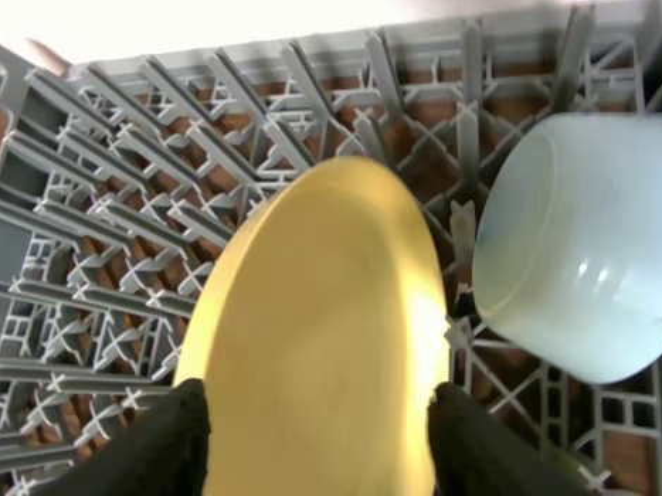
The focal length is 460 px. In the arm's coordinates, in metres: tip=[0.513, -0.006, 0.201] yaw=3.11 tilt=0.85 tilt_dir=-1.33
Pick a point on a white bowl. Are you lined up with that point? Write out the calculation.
White bowl: pixel (601, 233)
Where the gripper would land if lowered straight down: (400, 407)
Error right in the picture ≈ 0.081 m
Error up in the picture ≈ 0.058 m
Picture right, in the arm's axes = (cos(yaw), sin(yaw)) = (cos(3.11), sin(3.11)) = (-1.000, 0.032)
Picture up, in the arm's axes = (-sin(yaw), cos(yaw)) = (-0.032, -1.000)
Move = error right · picture right + error up · picture up = 0.081 · (-1.000, 0.032) + 0.058 · (-0.032, -1.000) = (-0.083, -0.055) m
Target = tip + move = (0.513, -0.006) + (-0.083, -0.055) = (0.430, -0.061) m
Distance to move = √((-0.083)² + (-0.055)²) = 0.100 m
Lined up (within 0.02 m)? 0.100 ≥ 0.02, so no
